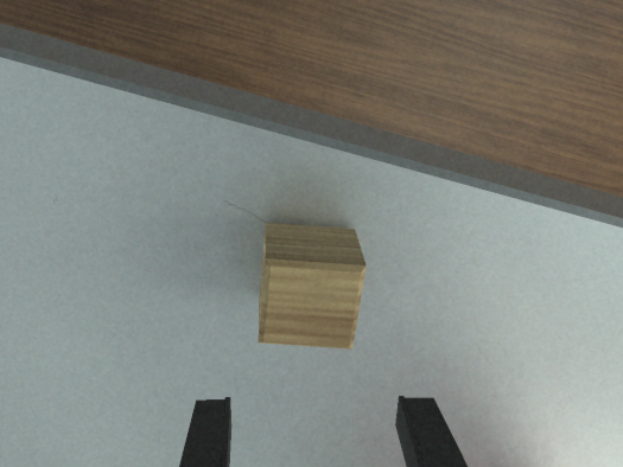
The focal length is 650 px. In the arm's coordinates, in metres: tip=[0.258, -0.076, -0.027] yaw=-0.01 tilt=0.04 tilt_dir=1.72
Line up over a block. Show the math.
Block: at (310, 286)
Where the gripper would land: (304, 322)
Offset right in the image ≈ 0.001 m
Offset up in the image ≈ 0.010 m
Image right, in the arm's axes = (cos(yaw), sin(yaw)) = (cos(-0.01), sin(-0.01)) = (1.000, -0.010)
Image up, in the arm's axes = (-sin(yaw), cos(yaw)) = (0.010, 1.000)
Move = offset right · image right + offset up · image up = 0.001 · (1.000, -0.010) + 0.010 · (0.010, 1.000) = (0.001, 0.010) m
Target = tip + move = (0.258, -0.076) + (0.001, 0.010) = (0.259, -0.066) m
Distance to move = √(0.001² + 0.010²) = 0.010 m
Already lined up (within 0.02 m)? 0.010 < 0.02, so yes
